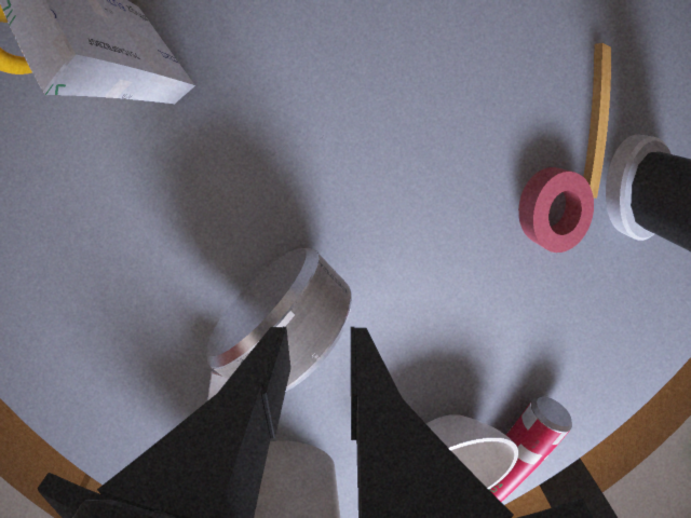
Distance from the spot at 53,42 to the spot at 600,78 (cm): 30.3
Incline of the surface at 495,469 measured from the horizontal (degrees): 72
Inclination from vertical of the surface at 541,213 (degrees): 90
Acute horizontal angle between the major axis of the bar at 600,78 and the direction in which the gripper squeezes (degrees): 86
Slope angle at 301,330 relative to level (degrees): 32
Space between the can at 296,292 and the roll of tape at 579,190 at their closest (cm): 12.8
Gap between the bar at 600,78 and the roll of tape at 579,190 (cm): 0.3
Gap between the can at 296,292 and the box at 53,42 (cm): 11.4
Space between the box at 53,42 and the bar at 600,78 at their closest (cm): 27.2
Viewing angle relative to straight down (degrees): 22
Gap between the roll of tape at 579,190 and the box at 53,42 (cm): 22.2
